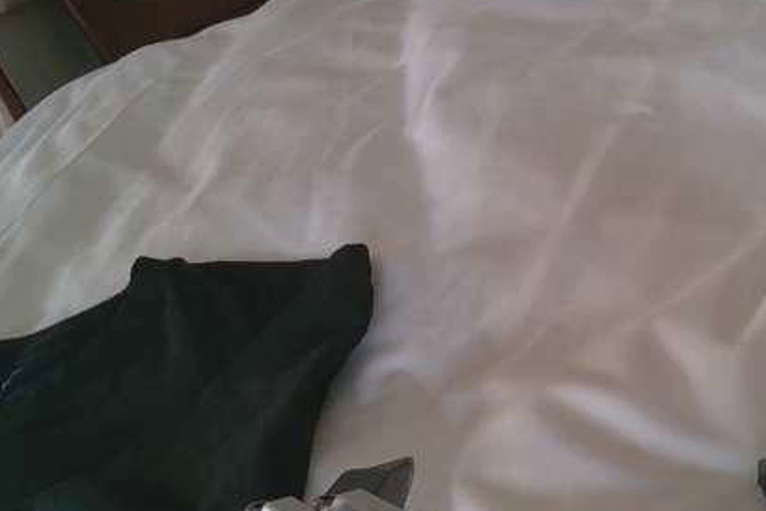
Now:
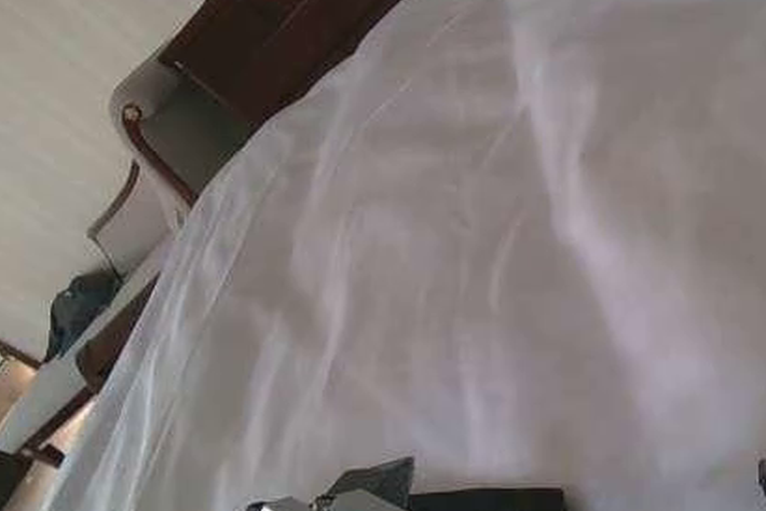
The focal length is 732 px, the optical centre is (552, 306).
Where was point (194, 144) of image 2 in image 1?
[35, 60]
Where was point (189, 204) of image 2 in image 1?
[17, 111]
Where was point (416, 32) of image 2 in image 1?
[322, 5]
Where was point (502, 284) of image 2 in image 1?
[355, 160]
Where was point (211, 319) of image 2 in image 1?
[65, 173]
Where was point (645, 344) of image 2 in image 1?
[447, 192]
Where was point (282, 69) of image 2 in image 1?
[161, 18]
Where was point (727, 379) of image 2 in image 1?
[491, 206]
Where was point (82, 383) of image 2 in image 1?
out of view
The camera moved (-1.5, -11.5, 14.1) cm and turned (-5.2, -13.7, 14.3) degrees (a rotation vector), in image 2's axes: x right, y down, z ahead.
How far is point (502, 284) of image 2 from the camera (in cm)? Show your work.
Match in image 1: (355, 160)
Lens distortion: small
Without the rotation = (355, 160) rotated by (5.2, 13.7, -14.3) degrees = (494, 128)
Shift in y = 128 - 284 = -156 px
Pixels from centre = 128 - 306 = -178 px
Depth = (focal length * move down - pixels from centre * move ahead) / shift = (732 * (-11.5) - (-178) * 14.1) / (-156) = (-8418 - (-2509.8)) / (-156) = -5908.2 / (-156) = 37.9 cm
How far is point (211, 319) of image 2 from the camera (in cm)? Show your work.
Match in image 1: (65, 173)
Lens distortion: small
Without the rotation = (65, 173) rotated by (5.2, 13.7, -14.3) degrees = (258, 216)
Shift in y = 216 - 319 = -103 px
Pixels from centre = 216 - 306 = -90 px
Depth = (focal length * move down - pixels from centre * move ahead) / shift = (732 * (-11.5) - (-90) * 14.1) / (-103) = (-8418 - (-1269)) / (-103) = -7149 / (-103) = 69.4 cm
